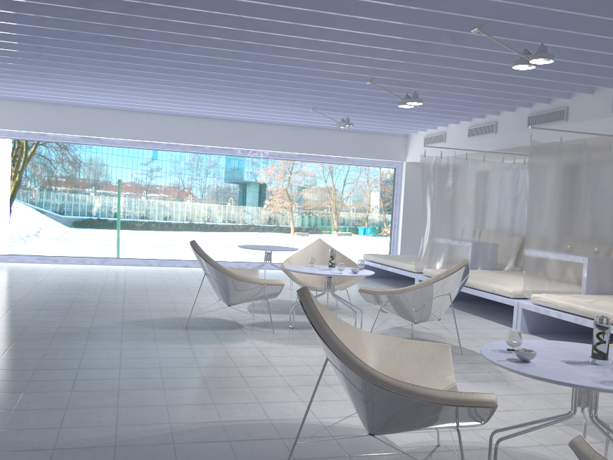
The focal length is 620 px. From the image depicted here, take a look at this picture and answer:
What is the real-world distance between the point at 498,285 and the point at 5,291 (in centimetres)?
526

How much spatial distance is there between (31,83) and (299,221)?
19.0 feet

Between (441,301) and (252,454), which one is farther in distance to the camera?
(441,301)

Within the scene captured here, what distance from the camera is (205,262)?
5230 mm

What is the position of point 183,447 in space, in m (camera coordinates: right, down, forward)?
(-0.55, 0.96, 2.73)

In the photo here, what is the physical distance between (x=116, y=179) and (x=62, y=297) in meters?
5.20

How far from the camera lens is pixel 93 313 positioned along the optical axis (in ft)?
18.9

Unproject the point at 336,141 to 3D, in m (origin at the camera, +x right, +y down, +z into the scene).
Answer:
(0.51, -1.51, 10.69)

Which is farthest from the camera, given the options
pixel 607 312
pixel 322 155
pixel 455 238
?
pixel 322 155

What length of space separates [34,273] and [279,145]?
170 inches

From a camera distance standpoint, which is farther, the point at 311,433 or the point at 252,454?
the point at 311,433

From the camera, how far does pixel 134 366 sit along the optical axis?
403 centimetres

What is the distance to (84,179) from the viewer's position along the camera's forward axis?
37.0ft

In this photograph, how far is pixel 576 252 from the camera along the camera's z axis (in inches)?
244

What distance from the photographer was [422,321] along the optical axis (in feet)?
16.5

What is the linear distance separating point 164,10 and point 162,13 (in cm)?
3

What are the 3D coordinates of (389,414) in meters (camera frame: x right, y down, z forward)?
(0.30, 0.68, 2.28)

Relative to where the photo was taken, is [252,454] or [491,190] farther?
[491,190]

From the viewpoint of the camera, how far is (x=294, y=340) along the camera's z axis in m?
5.08

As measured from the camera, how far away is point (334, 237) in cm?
1264

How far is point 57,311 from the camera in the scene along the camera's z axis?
5.74 metres

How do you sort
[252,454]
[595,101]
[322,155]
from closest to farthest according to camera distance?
[252,454], [595,101], [322,155]

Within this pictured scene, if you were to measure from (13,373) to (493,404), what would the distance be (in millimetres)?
2866
